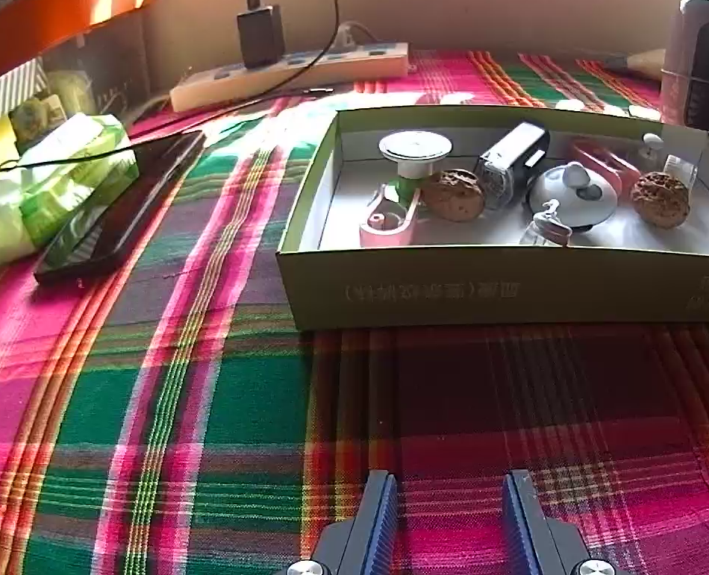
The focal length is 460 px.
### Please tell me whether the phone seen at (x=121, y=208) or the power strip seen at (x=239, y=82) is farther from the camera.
power strip

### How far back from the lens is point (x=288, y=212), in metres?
0.242

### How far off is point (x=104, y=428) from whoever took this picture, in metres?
0.154

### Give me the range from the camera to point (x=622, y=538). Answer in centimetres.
9.6

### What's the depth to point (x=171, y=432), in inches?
5.8

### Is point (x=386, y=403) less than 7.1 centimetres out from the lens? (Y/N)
N

